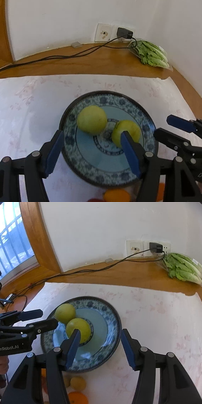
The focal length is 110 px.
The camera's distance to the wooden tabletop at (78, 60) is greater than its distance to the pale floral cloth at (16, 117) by 16 cm.
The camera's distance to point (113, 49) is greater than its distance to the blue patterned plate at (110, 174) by 29 cm.
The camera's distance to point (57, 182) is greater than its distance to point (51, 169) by 5 cm.
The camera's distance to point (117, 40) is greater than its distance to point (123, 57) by 9 cm.
